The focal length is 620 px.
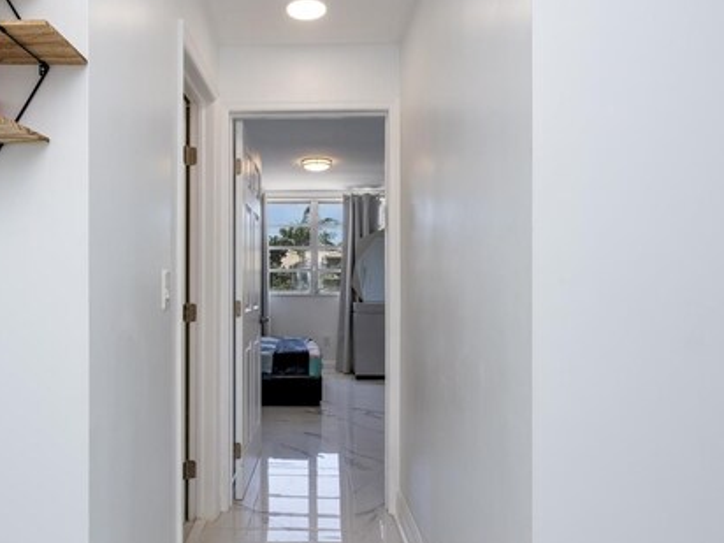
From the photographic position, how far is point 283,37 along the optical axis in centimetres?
305

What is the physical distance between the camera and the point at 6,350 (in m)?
1.31

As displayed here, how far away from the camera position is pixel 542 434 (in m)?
1.33

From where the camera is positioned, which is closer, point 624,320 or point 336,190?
point 624,320

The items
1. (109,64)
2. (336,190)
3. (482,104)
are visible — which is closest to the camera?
(109,64)

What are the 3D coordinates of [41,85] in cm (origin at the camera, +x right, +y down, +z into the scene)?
(-70, -41, 129)

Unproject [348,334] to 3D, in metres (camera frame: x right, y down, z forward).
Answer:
(-0.18, 0.78, 7.67)

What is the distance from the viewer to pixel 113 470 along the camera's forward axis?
147 centimetres

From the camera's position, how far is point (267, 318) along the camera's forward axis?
7.96m

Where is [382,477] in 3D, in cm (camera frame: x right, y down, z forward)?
(11, 123, 373)

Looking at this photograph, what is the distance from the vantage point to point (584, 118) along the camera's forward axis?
1.34 metres

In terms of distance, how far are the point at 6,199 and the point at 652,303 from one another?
1400mm

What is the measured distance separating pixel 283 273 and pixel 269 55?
547 cm

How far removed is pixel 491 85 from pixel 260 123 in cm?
357

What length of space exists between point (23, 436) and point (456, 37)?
166cm

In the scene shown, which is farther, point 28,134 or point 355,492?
point 355,492

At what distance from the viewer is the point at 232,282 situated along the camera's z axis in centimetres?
317

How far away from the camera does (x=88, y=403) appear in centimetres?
131

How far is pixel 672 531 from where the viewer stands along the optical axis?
138cm

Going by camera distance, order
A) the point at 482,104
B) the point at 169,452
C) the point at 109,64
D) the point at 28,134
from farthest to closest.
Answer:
the point at 169,452 → the point at 482,104 → the point at 109,64 → the point at 28,134

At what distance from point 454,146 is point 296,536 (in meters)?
1.92

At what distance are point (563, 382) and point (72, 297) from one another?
3.47ft

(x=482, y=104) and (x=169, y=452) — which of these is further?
(x=169, y=452)
